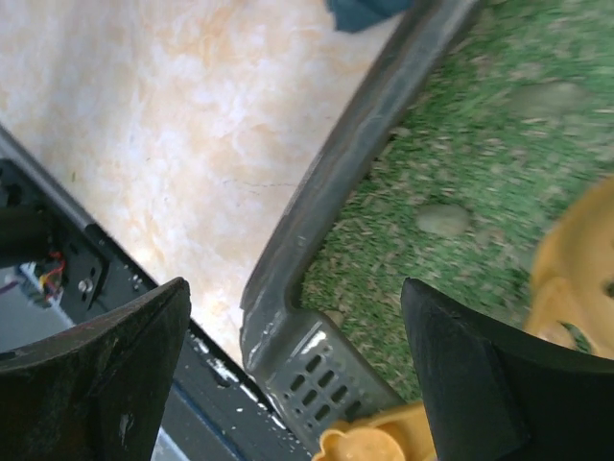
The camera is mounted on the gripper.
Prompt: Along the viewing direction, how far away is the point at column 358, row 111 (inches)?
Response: 6.1

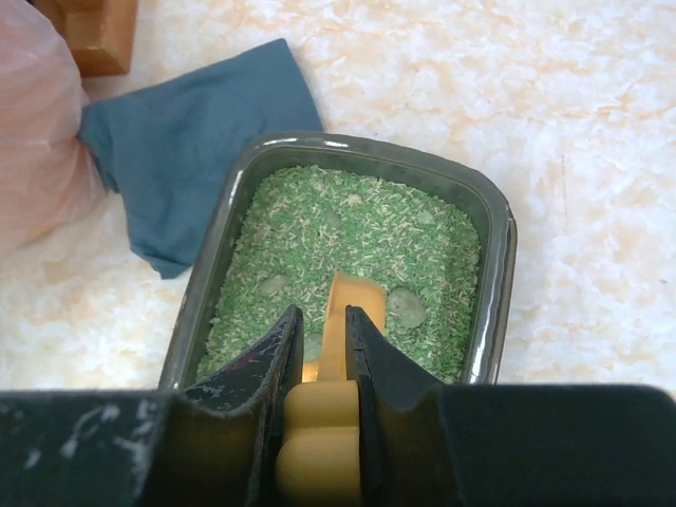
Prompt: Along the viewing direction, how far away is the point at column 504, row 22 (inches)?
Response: 17.9

